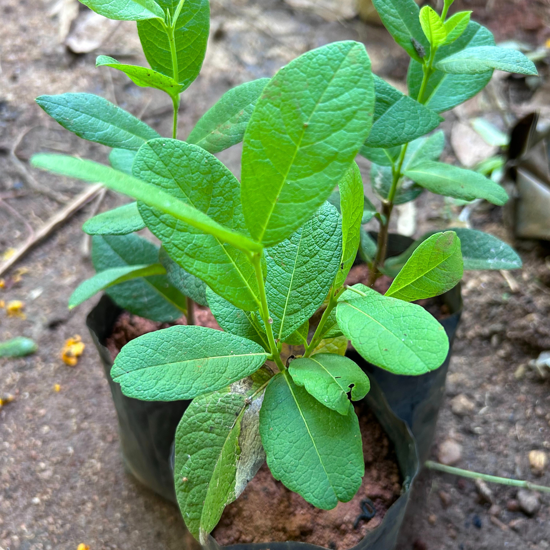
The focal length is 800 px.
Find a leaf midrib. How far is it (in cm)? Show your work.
Pixel: (299, 143)
Edge pixels: (258, 239), (353, 46)
Apparent size = √((353 - 258)² + (239 - 46)²) = 215 px
Actual size ≈ 7.0 cm
Depth = focal length · actual size / apparent size = 800 · 7.0 / 215 = 26.0 cm
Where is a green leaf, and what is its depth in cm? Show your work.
Pixel: (141, 194)
Edge pixels: (34, 155), (262, 247)
Apparent size = √((262 - 34)² + (247 - 155)²) = 246 px
Actual size ≈ 7.1 cm
Depth = focal length · actual size / apparent size = 800 · 7.1 / 246 = 23.1 cm
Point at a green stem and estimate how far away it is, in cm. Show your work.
Pixel: (266, 311)
Edge pixels: (254, 254), (281, 371)
Apparent size = √((281 - 254)² + (371 - 254)²) = 120 px
Actual size ≈ 4.3 cm
Depth = focal length · actual size / apparent size = 800 · 4.3 / 120 = 28.7 cm
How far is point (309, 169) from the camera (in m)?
0.261
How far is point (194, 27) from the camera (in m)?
0.337
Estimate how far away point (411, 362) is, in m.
0.259
